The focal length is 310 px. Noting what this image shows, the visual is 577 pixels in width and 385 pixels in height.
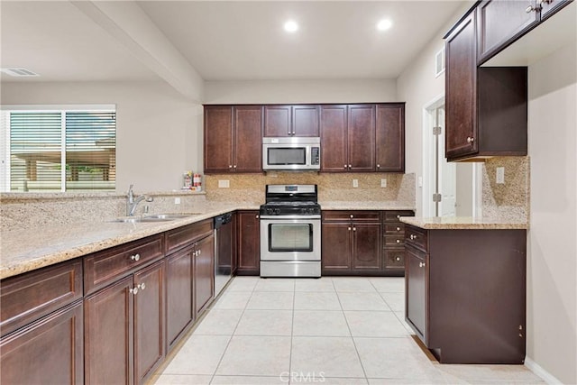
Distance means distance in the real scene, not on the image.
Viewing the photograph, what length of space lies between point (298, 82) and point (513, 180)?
10.7ft

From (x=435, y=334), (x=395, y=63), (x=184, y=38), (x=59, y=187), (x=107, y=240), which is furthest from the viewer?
(x=59, y=187)

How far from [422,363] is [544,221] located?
1170 mm

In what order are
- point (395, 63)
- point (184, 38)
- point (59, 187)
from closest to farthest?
point (184, 38) → point (395, 63) → point (59, 187)

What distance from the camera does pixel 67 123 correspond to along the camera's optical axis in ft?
15.6

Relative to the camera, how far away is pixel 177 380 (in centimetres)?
184

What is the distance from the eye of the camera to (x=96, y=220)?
2.17m

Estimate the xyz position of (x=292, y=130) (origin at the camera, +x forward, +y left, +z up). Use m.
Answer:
(4.30, -0.06, 0.87)

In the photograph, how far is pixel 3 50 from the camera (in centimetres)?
365

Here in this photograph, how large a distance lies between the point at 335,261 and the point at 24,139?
16.7 feet

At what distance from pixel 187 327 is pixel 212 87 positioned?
3.54 metres

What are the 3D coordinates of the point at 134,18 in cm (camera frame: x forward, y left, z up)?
(264, 132, 149)

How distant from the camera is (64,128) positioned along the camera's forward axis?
4746mm

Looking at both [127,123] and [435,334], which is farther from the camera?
[127,123]

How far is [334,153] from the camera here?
4.31 metres

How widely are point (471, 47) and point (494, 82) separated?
0.90 feet

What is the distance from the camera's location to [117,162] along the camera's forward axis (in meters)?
4.65

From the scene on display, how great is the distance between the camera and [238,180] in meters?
4.63

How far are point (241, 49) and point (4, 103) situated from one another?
13.0 ft

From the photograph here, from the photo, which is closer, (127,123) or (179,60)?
(179,60)

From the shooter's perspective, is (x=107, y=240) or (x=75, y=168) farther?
(x=75, y=168)

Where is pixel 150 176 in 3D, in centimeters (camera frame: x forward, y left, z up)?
(462, 208, 24)

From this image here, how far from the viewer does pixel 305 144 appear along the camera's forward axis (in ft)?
13.9
